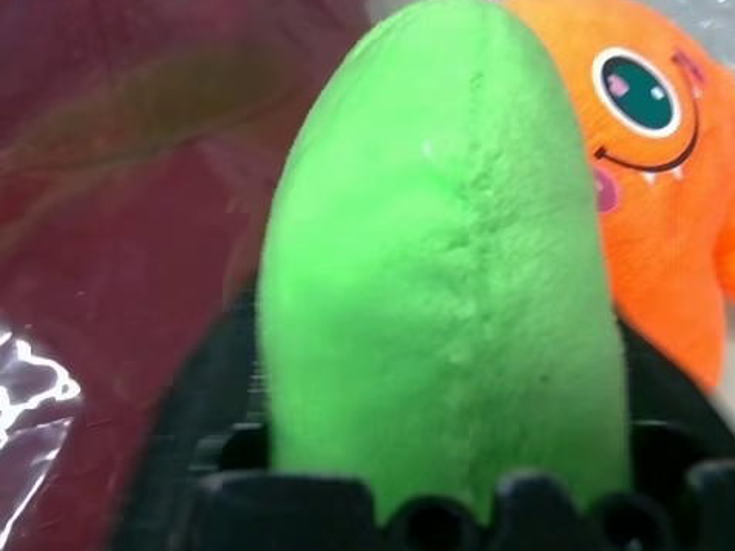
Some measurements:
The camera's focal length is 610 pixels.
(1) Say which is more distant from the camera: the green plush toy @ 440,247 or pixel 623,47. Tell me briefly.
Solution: Comparing the green plush toy @ 440,247 with pixel 623,47, the object at greater depth is pixel 623,47.
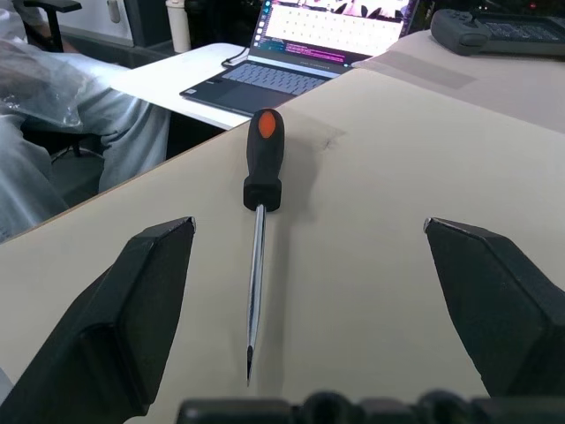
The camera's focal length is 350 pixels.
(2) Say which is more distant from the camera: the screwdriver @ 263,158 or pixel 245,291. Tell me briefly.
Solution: Comparing the screwdriver @ 263,158 with pixel 245,291, the object at greater depth is the screwdriver @ 263,158.
